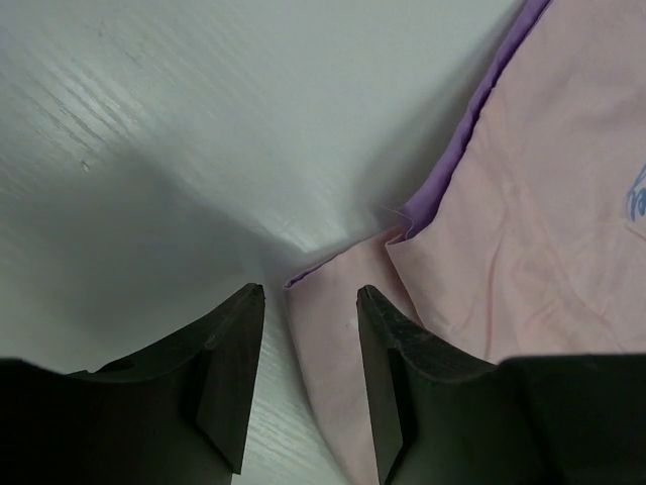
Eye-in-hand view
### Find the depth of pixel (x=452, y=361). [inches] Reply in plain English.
The camera is 3.0 in from pixel (x=452, y=361).

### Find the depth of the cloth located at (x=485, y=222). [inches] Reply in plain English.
The camera is 7.9 in from the cloth located at (x=485, y=222).

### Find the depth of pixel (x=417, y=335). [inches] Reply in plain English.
The camera is 3.7 in from pixel (x=417, y=335).

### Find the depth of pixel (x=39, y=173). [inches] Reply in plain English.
The camera is 4.8 in from pixel (x=39, y=173).

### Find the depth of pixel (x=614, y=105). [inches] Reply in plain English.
The camera is 9.5 in from pixel (x=614, y=105).

